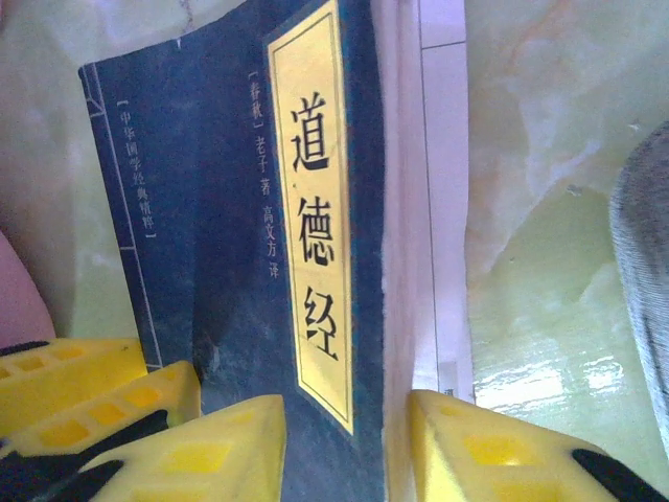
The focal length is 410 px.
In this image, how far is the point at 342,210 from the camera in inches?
3.41

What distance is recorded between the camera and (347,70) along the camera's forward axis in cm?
8.0

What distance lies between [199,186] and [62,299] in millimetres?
102

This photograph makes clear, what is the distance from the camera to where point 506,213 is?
11.7 centimetres

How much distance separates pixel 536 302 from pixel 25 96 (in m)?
0.205

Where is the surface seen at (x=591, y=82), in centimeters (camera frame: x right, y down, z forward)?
(6.5, -4.3, 10.3)

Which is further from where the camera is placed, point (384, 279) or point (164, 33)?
point (164, 33)

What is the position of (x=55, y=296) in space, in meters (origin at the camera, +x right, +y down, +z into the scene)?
(-0.129, 0.021, 0.185)

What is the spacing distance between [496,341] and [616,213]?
0.049 metres

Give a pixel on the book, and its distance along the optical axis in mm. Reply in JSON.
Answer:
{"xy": [210, 209], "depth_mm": 136}

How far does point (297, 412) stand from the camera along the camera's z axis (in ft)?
0.382

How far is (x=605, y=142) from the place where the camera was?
10.5cm

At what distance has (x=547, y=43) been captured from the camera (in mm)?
104

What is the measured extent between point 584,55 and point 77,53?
6.63 inches

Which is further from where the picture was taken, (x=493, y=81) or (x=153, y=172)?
(x=153, y=172)

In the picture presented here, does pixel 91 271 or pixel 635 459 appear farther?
pixel 91 271

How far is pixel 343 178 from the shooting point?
8.5cm

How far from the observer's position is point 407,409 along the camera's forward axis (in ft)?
0.294
